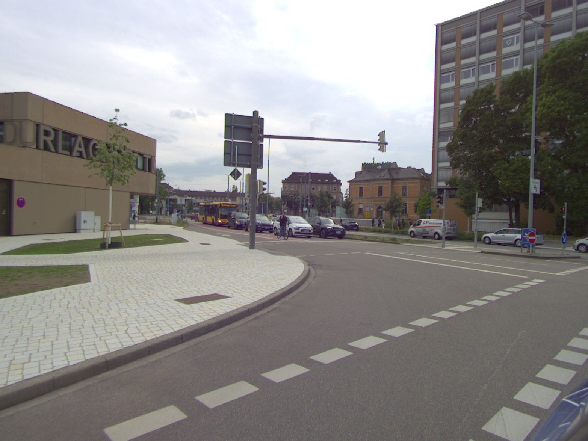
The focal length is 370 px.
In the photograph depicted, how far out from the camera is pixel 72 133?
2255 cm

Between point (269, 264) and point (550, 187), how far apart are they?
36429 mm

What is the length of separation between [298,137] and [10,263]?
12.6 meters

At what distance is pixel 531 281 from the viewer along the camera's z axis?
958 centimetres

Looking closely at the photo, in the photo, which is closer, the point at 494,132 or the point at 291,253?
the point at 291,253

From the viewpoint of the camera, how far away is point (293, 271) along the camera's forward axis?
9.69 metres

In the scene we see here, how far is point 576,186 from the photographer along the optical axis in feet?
114

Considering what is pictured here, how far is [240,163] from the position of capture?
17.3 meters

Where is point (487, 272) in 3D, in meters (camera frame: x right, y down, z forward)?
(5.46, 1.42, 10.90)

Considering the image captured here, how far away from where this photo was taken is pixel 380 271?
10.6m

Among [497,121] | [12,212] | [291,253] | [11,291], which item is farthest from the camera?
[497,121]

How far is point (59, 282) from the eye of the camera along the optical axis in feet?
26.4

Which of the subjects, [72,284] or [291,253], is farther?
[291,253]

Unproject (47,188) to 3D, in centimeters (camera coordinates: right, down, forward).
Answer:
(-1422, -179, 2082)

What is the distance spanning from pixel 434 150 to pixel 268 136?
206 feet

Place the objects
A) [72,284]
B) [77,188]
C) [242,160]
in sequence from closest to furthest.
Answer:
[72,284], [242,160], [77,188]

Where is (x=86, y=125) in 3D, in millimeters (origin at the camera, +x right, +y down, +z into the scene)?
(-13559, -5982, 23621)

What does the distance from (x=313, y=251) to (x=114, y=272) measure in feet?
28.7

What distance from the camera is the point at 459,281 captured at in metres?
9.07

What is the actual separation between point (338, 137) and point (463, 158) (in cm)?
3180

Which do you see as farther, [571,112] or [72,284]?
[571,112]

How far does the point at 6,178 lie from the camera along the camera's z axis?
60.9 feet

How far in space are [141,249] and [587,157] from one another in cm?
3814
